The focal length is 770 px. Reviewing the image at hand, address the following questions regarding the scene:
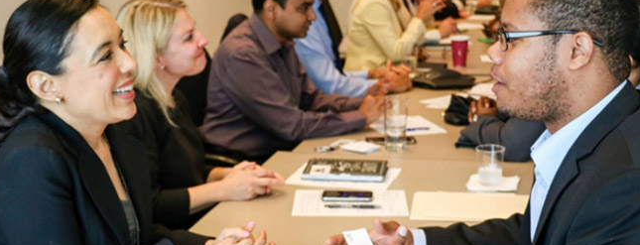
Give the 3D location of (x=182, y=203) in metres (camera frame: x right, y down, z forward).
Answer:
(-0.43, 0.25, 2.39)

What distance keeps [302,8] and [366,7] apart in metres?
1.41

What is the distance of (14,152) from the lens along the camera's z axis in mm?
1562

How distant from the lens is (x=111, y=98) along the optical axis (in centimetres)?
173

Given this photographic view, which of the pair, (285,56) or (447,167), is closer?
(447,167)

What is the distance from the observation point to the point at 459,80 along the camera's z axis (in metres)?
3.86

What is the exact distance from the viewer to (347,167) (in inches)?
96.8

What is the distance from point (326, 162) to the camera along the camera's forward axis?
8.31 ft

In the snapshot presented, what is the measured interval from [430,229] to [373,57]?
3.09 metres

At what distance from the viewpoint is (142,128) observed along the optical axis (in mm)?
2403

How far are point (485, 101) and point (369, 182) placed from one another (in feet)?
2.78

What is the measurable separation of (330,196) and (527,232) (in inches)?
26.2

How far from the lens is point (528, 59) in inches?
56.7

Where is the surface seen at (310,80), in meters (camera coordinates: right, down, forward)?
(-0.05, -0.21, 3.80)

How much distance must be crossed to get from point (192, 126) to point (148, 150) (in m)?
0.35

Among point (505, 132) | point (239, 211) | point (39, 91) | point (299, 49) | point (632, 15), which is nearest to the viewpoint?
point (632, 15)

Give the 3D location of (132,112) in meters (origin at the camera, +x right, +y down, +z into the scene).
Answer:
(-0.44, -0.02, 1.78)

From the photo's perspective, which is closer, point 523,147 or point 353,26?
point 523,147

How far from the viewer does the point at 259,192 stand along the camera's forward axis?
227 cm

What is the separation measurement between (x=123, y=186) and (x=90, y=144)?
0.17 m

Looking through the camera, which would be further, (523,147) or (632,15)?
(523,147)

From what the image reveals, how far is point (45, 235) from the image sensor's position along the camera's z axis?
5.00 feet

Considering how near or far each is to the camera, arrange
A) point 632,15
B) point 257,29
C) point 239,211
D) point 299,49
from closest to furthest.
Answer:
point 632,15, point 239,211, point 257,29, point 299,49
